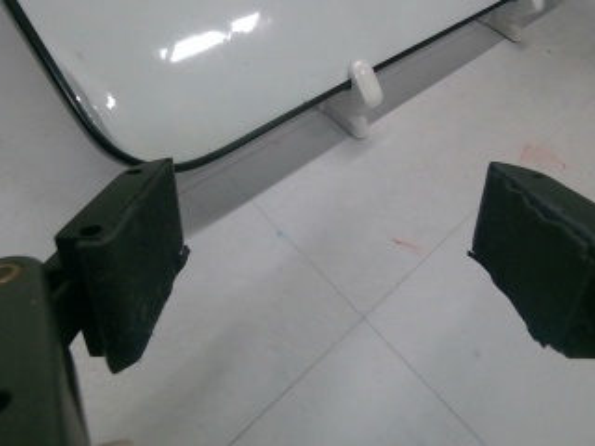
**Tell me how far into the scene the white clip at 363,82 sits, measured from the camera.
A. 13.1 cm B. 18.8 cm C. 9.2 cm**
B. 18.8 cm

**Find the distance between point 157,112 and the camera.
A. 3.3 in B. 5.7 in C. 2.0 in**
B. 5.7 in

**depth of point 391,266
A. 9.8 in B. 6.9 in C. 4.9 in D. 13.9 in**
B. 6.9 in

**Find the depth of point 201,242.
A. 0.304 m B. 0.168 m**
B. 0.168 m

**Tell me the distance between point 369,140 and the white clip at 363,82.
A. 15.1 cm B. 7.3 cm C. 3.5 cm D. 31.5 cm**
C. 3.5 cm

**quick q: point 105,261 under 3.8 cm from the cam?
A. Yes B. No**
B. No

